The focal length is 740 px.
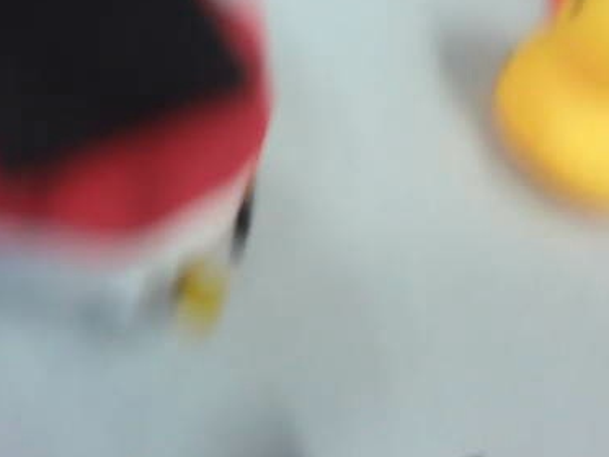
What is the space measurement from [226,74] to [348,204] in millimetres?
64

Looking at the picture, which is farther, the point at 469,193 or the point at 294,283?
the point at 469,193

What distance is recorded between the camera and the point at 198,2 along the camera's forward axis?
0.096 m

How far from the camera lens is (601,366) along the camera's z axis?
156 mm

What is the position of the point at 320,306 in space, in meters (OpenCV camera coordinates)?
(0.003, 0.015, 0.142)

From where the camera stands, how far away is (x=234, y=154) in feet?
0.312

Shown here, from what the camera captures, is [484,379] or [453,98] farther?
[453,98]

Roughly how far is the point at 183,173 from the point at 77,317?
0.048m

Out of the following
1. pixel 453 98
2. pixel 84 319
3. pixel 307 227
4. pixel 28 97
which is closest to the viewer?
pixel 28 97

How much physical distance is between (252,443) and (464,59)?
0.102m

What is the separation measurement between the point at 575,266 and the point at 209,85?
0.337 ft

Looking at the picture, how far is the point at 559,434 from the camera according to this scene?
14.7 cm

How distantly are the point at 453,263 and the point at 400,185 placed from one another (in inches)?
0.76

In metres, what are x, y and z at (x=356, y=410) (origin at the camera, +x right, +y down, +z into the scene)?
(0.009, 0.032, 0.137)

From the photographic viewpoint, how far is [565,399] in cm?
15.1

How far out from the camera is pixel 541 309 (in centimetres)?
15.7

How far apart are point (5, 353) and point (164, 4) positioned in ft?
0.213

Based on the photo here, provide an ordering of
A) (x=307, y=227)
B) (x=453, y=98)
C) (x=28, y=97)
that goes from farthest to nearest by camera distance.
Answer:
(x=453, y=98), (x=307, y=227), (x=28, y=97)

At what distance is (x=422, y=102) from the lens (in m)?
0.169

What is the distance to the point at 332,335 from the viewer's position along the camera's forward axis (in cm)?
14.1

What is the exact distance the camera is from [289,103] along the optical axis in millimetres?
158

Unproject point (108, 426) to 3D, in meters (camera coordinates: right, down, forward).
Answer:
(-0.032, 0.032, 0.122)

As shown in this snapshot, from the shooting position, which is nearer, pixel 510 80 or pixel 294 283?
pixel 294 283
